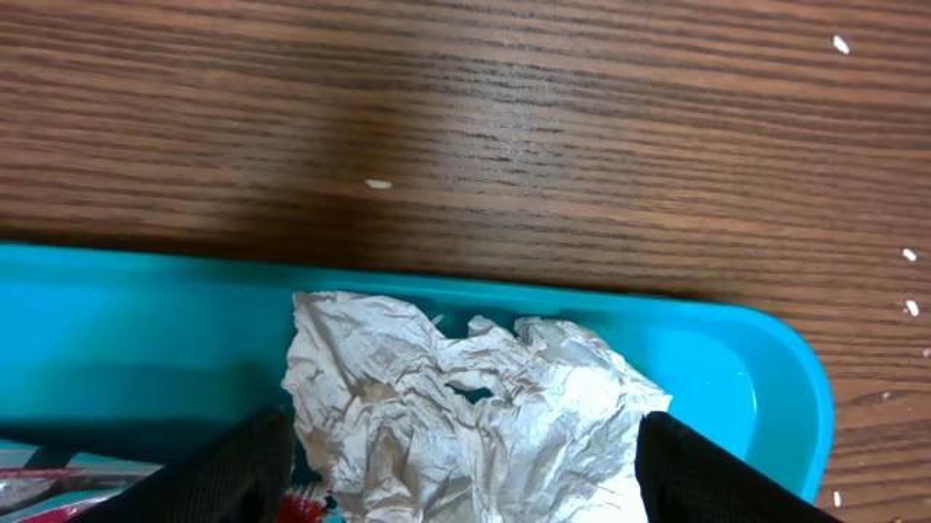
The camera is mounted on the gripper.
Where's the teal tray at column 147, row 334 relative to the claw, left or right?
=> left
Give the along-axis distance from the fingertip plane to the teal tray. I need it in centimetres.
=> 3.8 centimeters
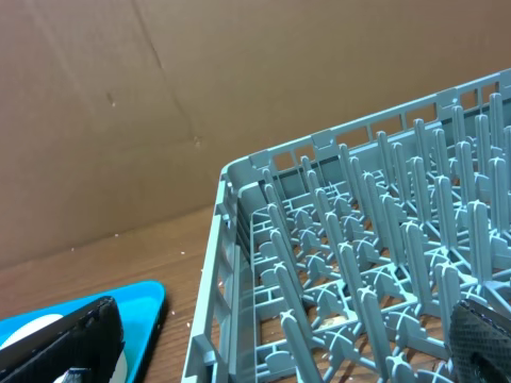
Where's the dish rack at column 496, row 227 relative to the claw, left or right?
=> right
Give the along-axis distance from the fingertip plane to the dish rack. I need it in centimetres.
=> 22.1 centimeters
